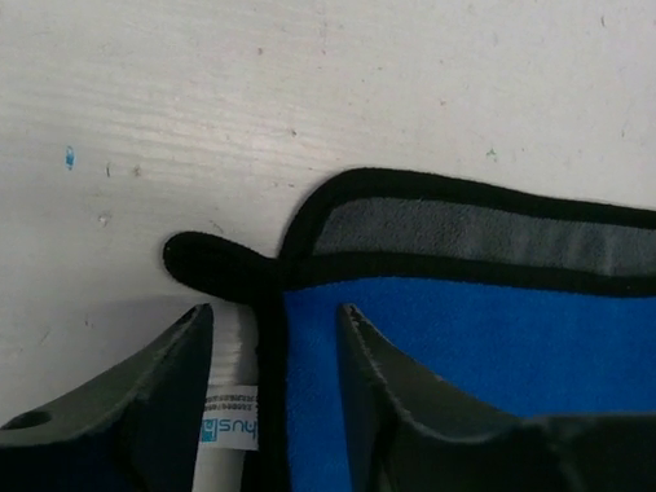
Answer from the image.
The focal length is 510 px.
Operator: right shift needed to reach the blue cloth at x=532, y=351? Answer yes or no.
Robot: Yes.
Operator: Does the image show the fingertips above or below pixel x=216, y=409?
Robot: In the image, the fingertips are above pixel x=216, y=409.
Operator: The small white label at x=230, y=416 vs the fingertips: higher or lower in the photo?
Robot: The small white label at x=230, y=416 is lower in the photo.
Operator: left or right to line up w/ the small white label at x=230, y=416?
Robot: The small white label at x=230, y=416? left.
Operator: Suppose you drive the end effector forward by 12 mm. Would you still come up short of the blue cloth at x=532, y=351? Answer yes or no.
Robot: Yes.
